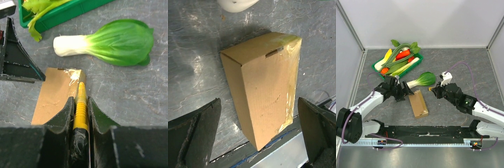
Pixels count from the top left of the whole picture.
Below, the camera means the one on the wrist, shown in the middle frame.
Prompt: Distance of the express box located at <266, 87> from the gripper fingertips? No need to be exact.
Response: 3 cm.

